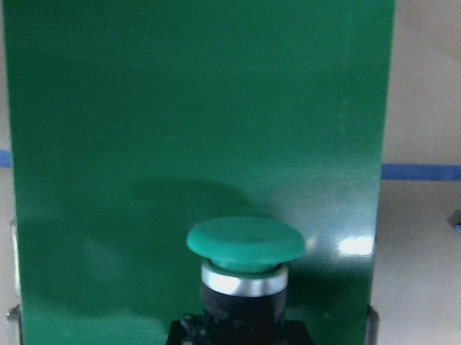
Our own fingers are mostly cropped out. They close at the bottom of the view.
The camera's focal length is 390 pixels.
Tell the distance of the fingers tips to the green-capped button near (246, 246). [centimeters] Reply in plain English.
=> Straight-line range from the fingertips to the green-capped button near (246, 246): 4.9 centimeters.
